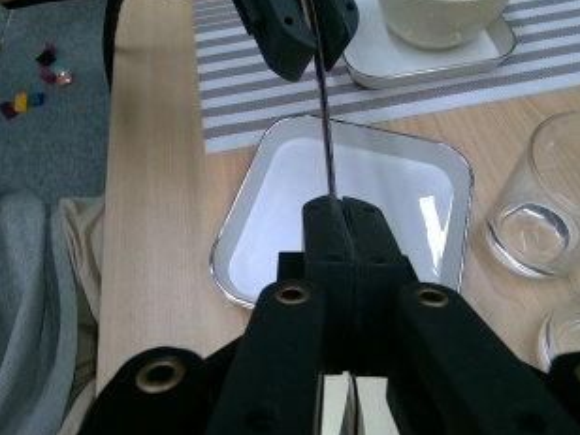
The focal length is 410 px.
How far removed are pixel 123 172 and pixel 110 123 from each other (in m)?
0.057

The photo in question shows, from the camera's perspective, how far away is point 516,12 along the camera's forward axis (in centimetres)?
38.6

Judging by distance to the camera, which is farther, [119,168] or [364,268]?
[119,168]

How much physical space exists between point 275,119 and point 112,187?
139 mm

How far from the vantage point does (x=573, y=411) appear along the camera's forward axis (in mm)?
53

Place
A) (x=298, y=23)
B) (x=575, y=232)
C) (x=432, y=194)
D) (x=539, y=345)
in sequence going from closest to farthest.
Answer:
(x=298, y=23) < (x=575, y=232) < (x=539, y=345) < (x=432, y=194)

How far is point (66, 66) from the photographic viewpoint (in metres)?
1.342

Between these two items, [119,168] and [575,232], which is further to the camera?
[119,168]

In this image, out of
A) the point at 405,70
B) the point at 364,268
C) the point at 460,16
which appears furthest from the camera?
the point at 405,70

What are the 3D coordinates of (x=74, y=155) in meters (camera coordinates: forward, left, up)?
(1.155, 0.598, 0.173)

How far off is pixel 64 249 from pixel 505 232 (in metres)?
0.345

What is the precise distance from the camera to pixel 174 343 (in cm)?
25.4

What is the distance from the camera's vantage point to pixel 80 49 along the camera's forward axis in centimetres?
138.2

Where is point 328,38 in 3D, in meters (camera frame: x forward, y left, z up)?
(0.142, -0.014, 0.063)

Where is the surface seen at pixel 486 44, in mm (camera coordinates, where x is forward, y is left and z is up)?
(363, -179, 157)

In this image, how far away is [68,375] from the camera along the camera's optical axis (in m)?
0.317

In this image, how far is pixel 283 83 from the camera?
0.358 meters

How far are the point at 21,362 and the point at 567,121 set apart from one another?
15.32 inches

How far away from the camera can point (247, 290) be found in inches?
10.24

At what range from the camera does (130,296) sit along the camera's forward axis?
271mm

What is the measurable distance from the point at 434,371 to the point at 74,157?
1.268m

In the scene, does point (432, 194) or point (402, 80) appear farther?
point (402, 80)

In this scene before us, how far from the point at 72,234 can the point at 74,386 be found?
5.01 inches
